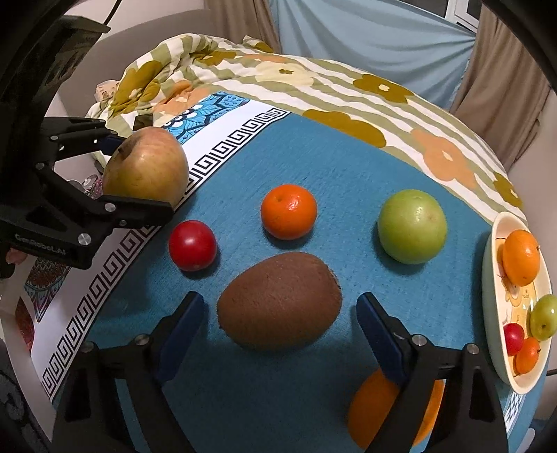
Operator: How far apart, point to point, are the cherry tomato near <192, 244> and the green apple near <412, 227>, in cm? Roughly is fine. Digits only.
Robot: 13
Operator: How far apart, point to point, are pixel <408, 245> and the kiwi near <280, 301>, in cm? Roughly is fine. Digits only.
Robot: 9
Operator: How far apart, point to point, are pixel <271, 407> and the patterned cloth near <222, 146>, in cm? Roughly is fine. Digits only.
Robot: 22
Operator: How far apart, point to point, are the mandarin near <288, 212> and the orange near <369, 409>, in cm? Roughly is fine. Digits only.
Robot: 12
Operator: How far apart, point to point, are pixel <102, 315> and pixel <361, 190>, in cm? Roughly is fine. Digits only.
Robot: 24
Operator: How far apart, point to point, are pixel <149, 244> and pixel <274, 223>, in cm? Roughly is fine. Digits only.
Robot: 10
